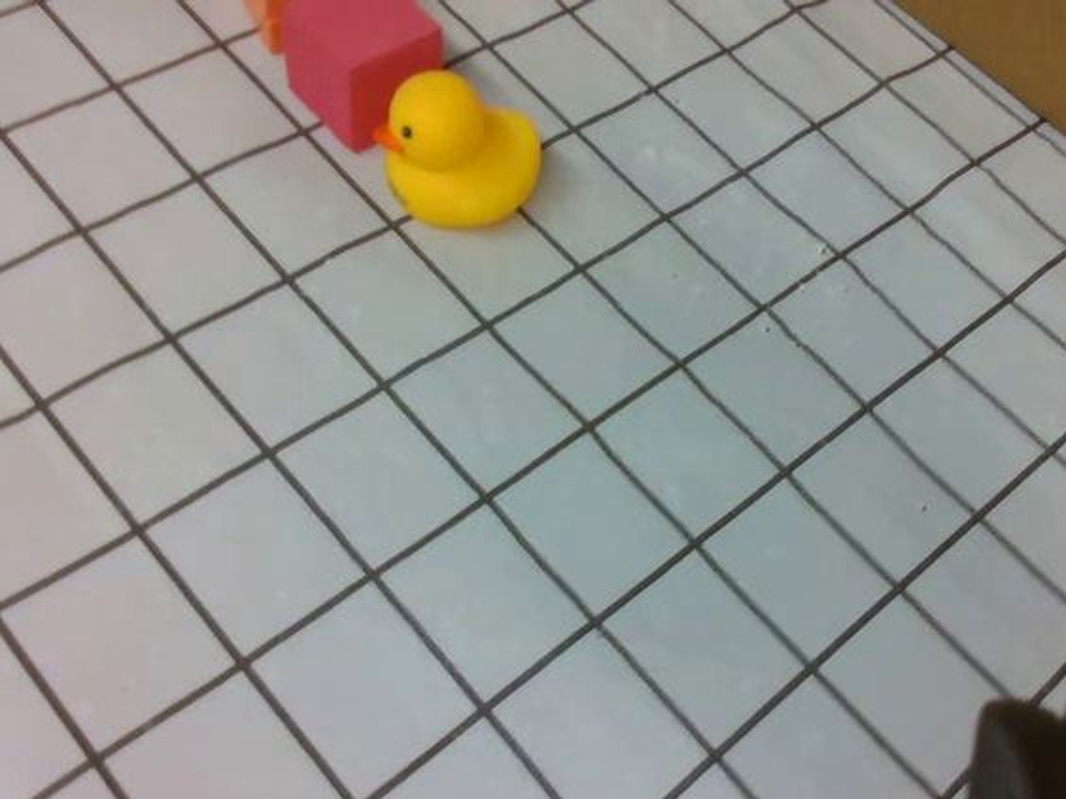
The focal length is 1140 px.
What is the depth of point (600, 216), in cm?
39.2
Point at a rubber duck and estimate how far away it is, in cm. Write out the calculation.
Pixel: (458, 152)
Edges: (389, 115), (523, 200)
Size in pixels = sqrt((523 - 389)^2 + (200 - 115)^2) = 159 px
Actual size ≈ 4.9 cm
Distance from the camera = focal length * actual size / size in pixels = 1140 * 4.9 / 159 = 35.1 cm
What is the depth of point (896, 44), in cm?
46.5
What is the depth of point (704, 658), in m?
0.319
